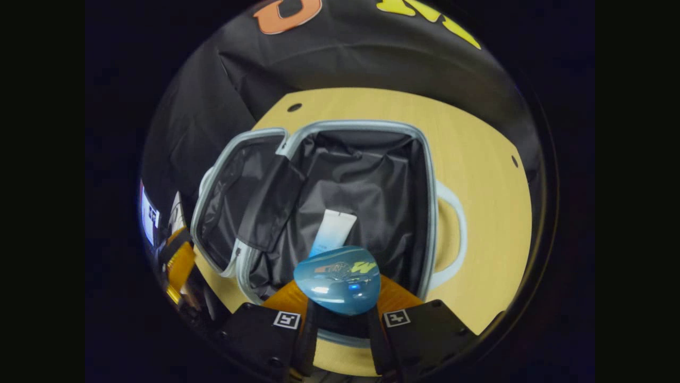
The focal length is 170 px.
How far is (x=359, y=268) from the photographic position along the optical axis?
0.088 metres

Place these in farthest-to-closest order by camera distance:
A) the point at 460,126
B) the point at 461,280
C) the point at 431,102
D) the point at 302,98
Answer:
the point at 302,98, the point at 431,102, the point at 460,126, the point at 461,280

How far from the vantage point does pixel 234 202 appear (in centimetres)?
30.5

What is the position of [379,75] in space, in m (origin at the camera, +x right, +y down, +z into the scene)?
(0.128, -0.461, 0.423)

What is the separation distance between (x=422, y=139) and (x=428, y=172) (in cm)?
6.4

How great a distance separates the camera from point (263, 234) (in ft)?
0.703

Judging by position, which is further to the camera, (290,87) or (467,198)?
(290,87)

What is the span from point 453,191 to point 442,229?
83 millimetres

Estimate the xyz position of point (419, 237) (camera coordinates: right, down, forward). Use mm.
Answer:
(94, 59, 180)

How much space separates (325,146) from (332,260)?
24.8cm

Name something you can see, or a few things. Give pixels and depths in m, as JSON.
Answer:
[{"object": "blue bottle", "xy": [337, 282], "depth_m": 0.081}, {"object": "suitcase", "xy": [430, 213], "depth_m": 0.166}, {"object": "tube", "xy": [332, 231], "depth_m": 0.239}]

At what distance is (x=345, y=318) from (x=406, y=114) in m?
0.464

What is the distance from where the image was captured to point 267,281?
20.8 cm

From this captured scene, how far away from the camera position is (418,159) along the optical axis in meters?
0.227

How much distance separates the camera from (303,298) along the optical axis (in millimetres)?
85

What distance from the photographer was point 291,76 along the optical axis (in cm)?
52.9

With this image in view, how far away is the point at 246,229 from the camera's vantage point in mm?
197

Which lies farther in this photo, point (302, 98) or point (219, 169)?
point (302, 98)
